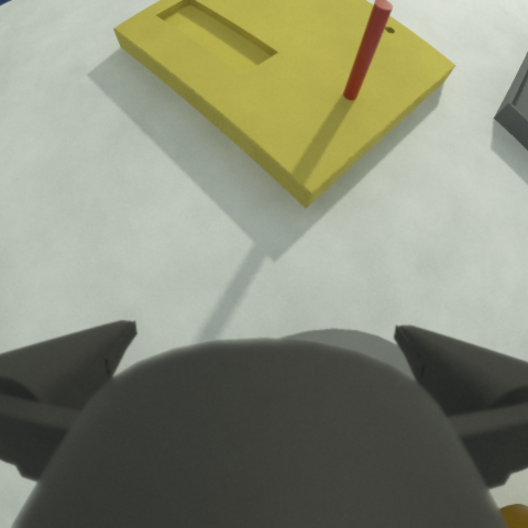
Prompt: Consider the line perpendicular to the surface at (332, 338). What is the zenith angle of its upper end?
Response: 0 degrees

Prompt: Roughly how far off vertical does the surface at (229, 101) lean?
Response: 90 degrees

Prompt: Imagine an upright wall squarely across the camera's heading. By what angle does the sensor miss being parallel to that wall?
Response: 78 degrees

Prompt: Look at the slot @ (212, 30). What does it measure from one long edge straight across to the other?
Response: 27 mm

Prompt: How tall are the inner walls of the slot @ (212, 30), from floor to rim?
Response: 7 mm

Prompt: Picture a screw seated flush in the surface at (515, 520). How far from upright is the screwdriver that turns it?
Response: 90 degrees

